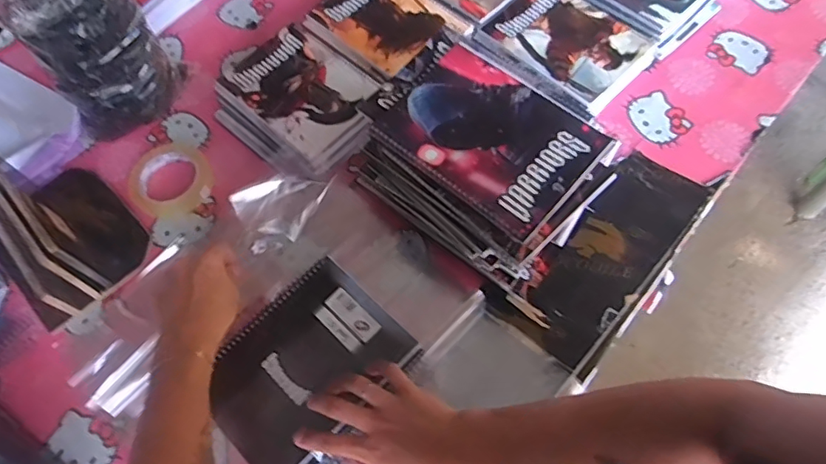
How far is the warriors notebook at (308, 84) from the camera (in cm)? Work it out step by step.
Edge pixels: (238, 51), (350, 130)
True span ≈ 18.8 cm
Span in pixels = √((350 - 238)² + (130 - 51)²) = 137 px
Focal length ≈ 550 px
Depth = focal length · true span / span in pixels = 550 · 18.8 / 137 = 75.5 cm
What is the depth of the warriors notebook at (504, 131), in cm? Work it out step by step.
Edge pixels: (411, 89), (564, 200)
True span ≈ 19.1 cm
Span in pixels = √((564 - 411)² + (200 - 89)²) = 189 px
Depth = focal length · true span / span in pixels = 550 · 19.1 / 189 = 55.6 cm
